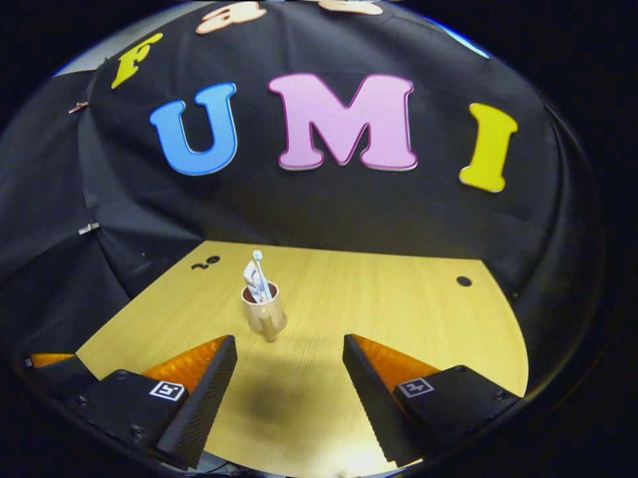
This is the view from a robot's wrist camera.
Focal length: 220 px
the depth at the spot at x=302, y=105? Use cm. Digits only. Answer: 43.2
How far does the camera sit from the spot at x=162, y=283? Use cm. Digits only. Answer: 57.4
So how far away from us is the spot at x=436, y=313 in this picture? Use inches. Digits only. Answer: 18.3
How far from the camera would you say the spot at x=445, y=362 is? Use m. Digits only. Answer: 0.322
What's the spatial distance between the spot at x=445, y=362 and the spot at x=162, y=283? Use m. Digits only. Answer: 0.859
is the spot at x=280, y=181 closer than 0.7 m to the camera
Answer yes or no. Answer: Yes
